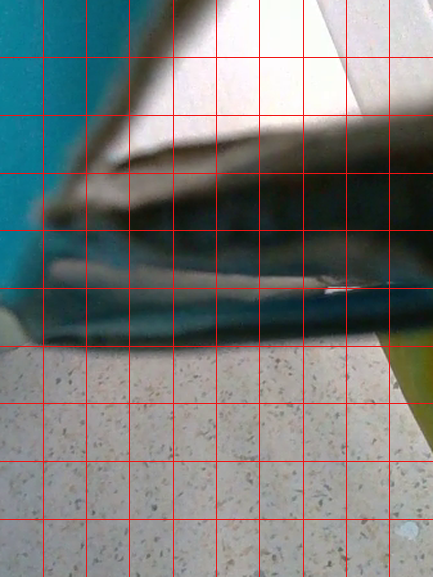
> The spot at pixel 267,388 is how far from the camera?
approximately 11.3 inches
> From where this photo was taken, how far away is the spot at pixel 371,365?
approximately 11.0 inches
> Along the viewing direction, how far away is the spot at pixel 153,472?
approximately 10.7 inches
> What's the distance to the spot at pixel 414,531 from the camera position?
approximately 8.8 inches
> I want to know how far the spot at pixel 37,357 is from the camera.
approximately 13.4 inches
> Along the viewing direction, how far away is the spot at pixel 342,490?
approximately 9.6 inches
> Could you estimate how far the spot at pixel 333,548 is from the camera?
approximately 9.0 inches
